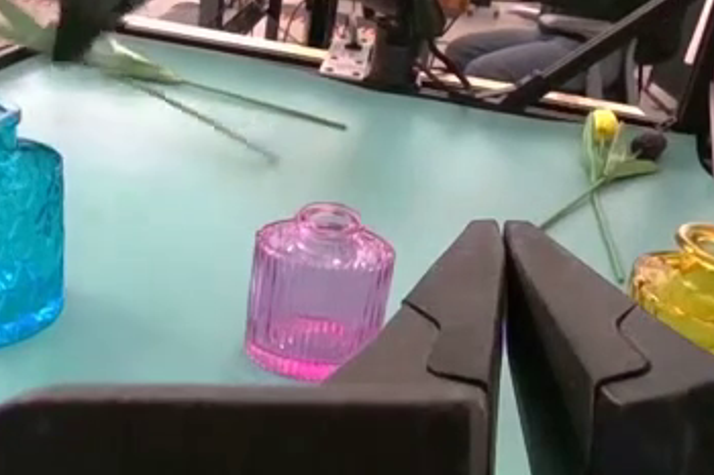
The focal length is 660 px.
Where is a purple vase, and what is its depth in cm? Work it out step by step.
Pixel: (323, 264)
Opposite edges: (252, 283), (386, 301)
Size in the image = sqrt((386 - 252)^2 + (301 - 283)^2) = 135 px
True size: about 6.6 cm
Depth = focal length * true size / size in the image = 660 * 6.6 / 135 = 32.3 cm
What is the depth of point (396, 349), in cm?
6.4
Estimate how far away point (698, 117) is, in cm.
80.1
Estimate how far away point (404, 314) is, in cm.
7.2
